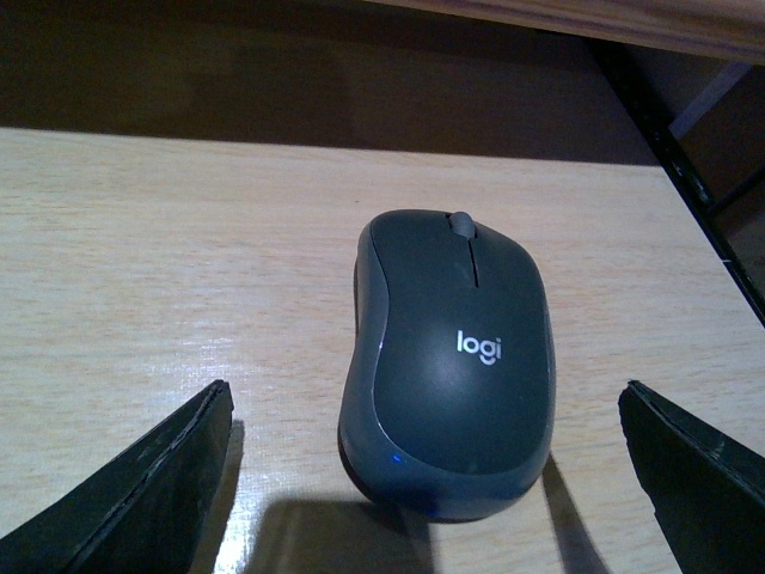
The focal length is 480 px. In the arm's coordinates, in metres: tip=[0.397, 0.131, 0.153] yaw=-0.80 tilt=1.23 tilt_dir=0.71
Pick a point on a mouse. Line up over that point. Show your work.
Mouse: pixel (448, 360)
Spot straight below the gripper: (414, 410)
Offset right in the image ~ 0.008 m
Offset up in the image ~ 0.011 m
Image right, in the arm's axes = (cos(yaw), sin(yaw)) = (cos(-0.80), sin(-0.80)) = (0.697, -0.717)
Image up, in the arm's axes = (-sin(yaw), cos(yaw)) = (0.717, 0.697)
Move = offset right * image right + offset up * image up = 0.008 * (0.697, -0.717) + 0.011 * (0.717, 0.697) = (0.013, 0.002) m
Target = tip + move = (0.397, 0.131) + (0.013, 0.002) = (0.410, 0.133) m
Length of the move = sqrt(0.013**2 + 0.002**2) = 0.013 m
Lined up before the move (within 0.02 m)? 0.013 < 0.02, so yes
